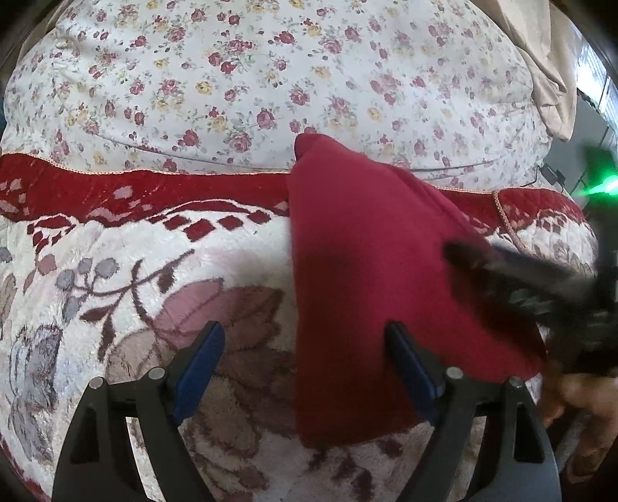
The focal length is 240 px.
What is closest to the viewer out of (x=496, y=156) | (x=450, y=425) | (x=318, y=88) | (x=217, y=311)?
(x=450, y=425)

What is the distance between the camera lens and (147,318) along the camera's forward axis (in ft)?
0.456

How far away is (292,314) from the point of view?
16.5 cm

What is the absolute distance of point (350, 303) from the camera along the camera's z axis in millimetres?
118

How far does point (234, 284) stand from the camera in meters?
0.175

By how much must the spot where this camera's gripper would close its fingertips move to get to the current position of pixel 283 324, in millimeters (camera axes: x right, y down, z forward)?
(-15, 10, 28)

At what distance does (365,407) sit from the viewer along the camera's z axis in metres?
0.095

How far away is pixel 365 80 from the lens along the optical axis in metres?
0.292

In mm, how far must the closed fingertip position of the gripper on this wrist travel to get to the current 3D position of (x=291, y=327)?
32

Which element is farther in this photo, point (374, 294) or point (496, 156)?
point (496, 156)

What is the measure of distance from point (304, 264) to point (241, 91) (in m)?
0.283

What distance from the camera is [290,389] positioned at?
129 mm

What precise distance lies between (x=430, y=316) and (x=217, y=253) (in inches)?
6.64

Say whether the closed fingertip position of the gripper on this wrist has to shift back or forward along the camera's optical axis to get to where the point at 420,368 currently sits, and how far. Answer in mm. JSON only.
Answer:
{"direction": "back", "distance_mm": 57}

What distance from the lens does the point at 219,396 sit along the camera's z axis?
0.386 ft

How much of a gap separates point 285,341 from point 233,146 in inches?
10.87

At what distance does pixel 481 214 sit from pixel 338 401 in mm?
458

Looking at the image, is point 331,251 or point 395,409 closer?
point 395,409

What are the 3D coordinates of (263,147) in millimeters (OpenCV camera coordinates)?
(-61, -160, 311)

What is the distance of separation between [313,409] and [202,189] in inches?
10.70

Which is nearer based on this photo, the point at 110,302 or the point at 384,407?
the point at 384,407

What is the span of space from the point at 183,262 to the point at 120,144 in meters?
0.266

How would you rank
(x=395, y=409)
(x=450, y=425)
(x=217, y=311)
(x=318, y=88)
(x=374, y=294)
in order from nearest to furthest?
(x=450, y=425) < (x=395, y=409) < (x=374, y=294) < (x=217, y=311) < (x=318, y=88)

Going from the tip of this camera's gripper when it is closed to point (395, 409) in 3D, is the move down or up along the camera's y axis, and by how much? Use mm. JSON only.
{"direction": "down", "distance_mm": 38}

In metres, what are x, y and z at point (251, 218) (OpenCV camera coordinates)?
(-0.056, -0.041, 0.236)

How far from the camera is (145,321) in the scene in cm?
13.7

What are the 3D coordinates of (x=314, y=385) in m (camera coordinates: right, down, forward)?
(0.004, 0.063, 0.105)
